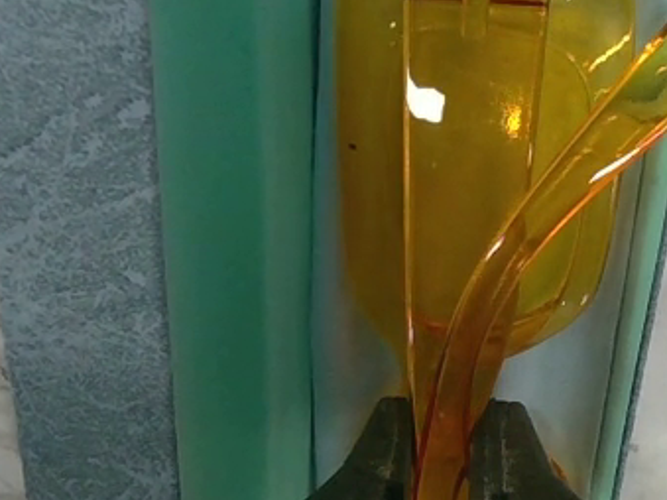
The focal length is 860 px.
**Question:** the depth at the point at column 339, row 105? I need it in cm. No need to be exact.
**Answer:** 14 centimetres

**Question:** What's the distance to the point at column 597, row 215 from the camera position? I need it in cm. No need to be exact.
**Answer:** 13 centimetres

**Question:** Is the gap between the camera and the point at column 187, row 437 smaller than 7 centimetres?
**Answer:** no

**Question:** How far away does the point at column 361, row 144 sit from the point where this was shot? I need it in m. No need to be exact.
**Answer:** 0.13 metres

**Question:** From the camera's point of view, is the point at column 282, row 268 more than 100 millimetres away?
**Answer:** yes

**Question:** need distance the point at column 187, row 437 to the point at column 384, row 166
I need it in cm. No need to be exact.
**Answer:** 5 centimetres

